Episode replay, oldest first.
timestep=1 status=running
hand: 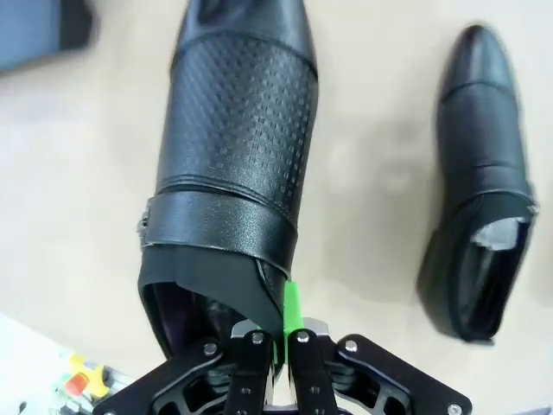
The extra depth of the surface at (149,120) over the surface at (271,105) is 6.2 inches.
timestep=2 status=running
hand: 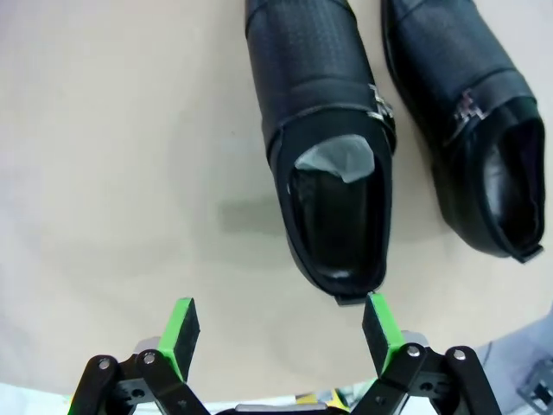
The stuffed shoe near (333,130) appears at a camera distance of 6.2 inches.
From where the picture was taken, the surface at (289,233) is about 7.4 inches away.
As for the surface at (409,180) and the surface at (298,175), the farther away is the surface at (409,180).
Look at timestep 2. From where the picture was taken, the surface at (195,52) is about 8.9 inches away.
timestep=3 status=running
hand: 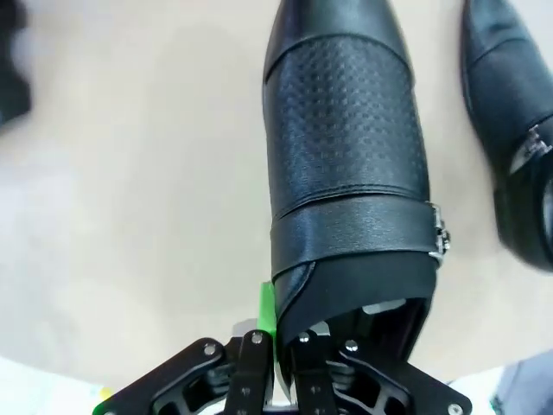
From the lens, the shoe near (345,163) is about 4.0 inches away.
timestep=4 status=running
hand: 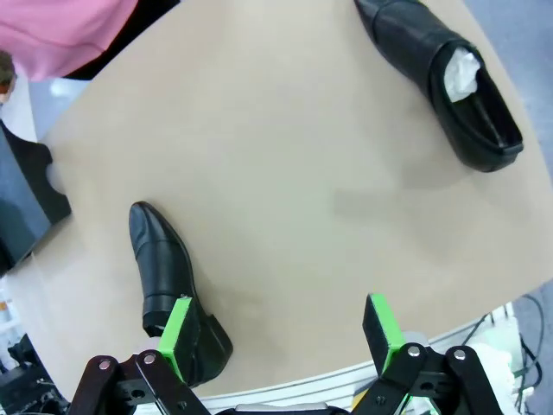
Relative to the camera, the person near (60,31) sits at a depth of 16.9 inches.
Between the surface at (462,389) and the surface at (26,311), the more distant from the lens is the surface at (26,311).
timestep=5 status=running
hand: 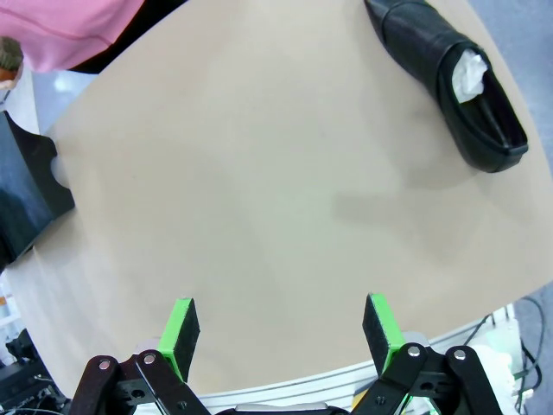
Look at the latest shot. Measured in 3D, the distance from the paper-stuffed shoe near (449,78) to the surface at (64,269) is 28.5 inches.
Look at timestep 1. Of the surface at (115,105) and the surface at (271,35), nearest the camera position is the surface at (271,35).
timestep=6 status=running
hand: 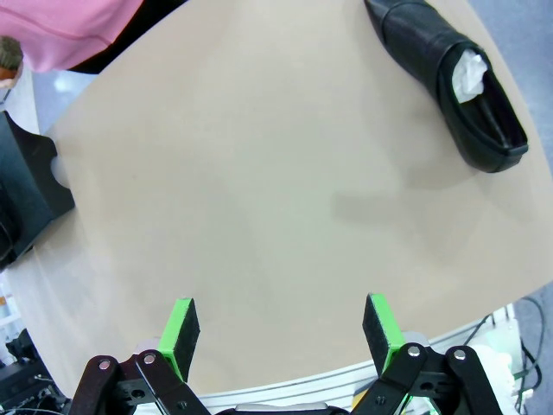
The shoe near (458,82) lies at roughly 9.9 inches from the camera.
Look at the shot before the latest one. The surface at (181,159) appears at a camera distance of 17.0 inches.
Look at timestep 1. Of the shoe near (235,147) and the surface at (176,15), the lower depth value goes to the shoe near (235,147).
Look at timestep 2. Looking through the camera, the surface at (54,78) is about 8.8 inches away.
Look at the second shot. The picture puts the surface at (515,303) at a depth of 12.3 inches.
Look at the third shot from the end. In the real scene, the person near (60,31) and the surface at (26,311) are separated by 27.9 inches, point to point.
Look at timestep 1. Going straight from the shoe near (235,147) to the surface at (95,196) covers 10.3 inches.
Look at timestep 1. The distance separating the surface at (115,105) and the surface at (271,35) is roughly 9.0 inches.
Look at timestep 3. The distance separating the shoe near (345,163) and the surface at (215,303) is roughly 10.1 inches.
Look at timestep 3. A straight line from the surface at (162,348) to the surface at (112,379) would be 5.1 inches long.
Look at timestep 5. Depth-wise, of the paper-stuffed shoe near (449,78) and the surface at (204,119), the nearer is the paper-stuffed shoe near (449,78).
